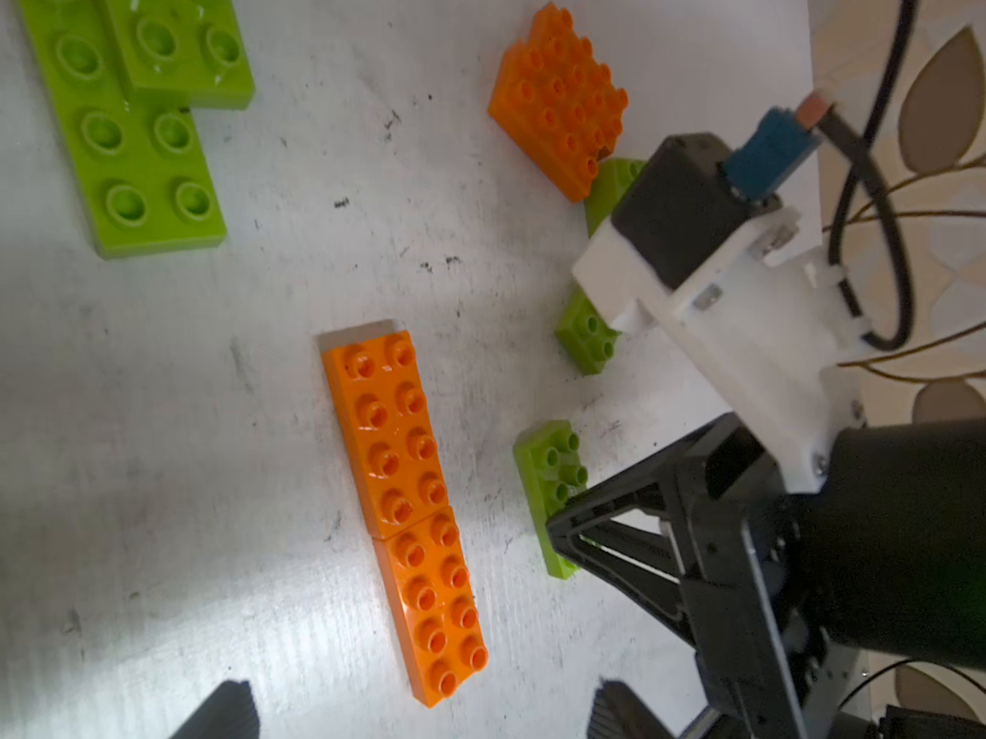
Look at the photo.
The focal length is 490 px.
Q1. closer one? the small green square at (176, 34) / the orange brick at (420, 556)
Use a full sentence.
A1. Of the two, the small green square at (176, 34) and the orange brick at (420, 556), the one nearest the camera is the small green square.

